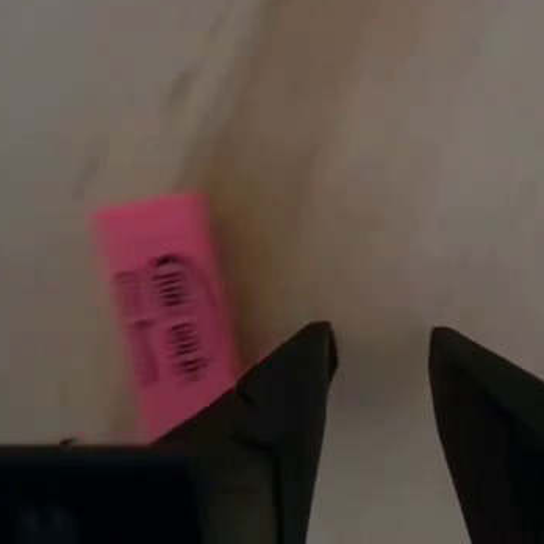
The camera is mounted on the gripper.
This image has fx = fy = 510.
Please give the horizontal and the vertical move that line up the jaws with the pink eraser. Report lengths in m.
Left 0.042 metres / up 0.017 metres.
